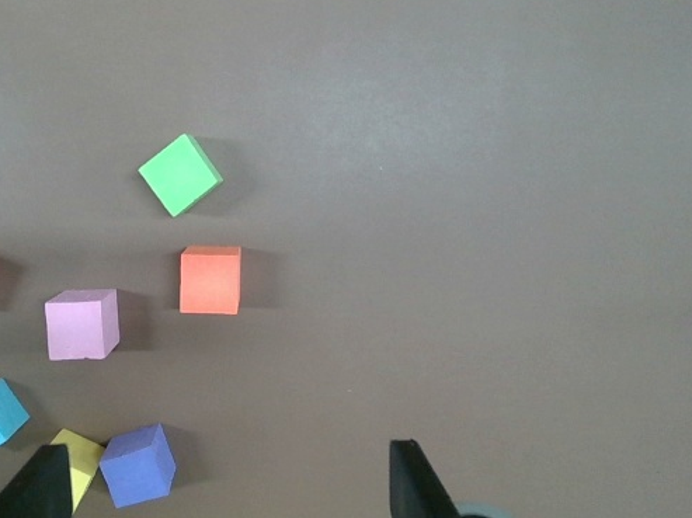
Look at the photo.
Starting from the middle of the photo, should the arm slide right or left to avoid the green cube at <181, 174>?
right
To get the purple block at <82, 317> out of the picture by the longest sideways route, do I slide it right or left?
right
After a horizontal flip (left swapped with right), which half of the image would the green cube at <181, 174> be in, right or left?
right
